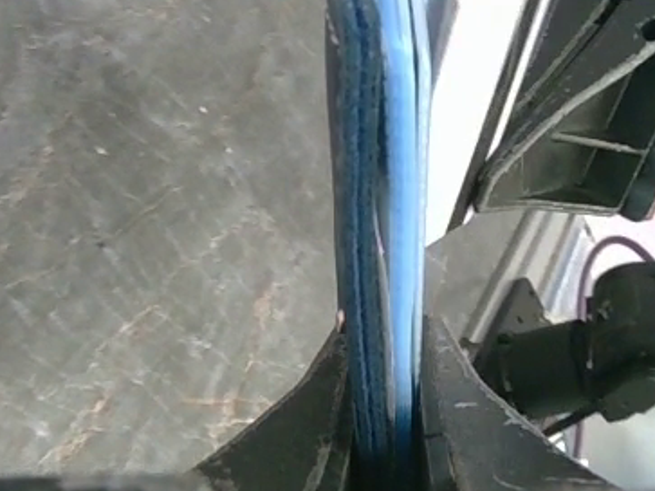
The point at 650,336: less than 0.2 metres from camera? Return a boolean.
false
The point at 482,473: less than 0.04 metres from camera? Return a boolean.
false
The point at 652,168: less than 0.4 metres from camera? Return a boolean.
true
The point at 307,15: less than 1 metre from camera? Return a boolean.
true
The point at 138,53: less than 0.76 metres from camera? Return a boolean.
true
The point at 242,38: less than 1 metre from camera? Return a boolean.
true
